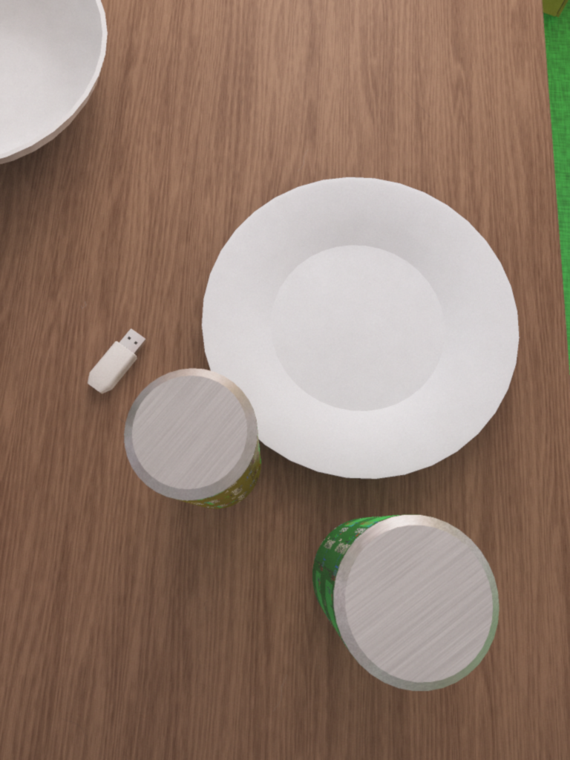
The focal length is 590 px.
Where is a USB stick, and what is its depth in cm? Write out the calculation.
Pixel: (116, 362)
Edge pixels: (94, 388), (139, 334)
Span in pixels = sqrt((139 - 94)^2 + (388 - 334)^2) = 70 px
Physical span: about 4.4 cm
Distance = focal length * physical span / span in pixels = 590 * 4.4 / 70 = 37.1 cm
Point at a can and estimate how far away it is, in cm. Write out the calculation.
Pixel: (194, 439)
Edge pixels: (125, 446), (257, 433)
Span in pixels = sqrt((257 - 125)^2 + (446 - 433)^2) = 133 px
Physical span: about 5.2 cm
Distance = focal length * physical span / span in pixels = 590 * 5.2 / 133 = 23.1 cm
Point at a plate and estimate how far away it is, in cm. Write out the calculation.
Pixel: (362, 326)
Edge pixels: (273, 199), (452, 453)
Span in pixels = sqrt((452 - 273)^2 + (453 - 199)^2) = 311 px
Physical span: about 19.8 cm
Distance = focal length * physical span / span in pixels = 590 * 19.8 / 311 = 37.6 cm
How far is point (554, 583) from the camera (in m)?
0.35
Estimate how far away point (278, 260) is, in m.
0.39
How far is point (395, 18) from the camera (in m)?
0.44
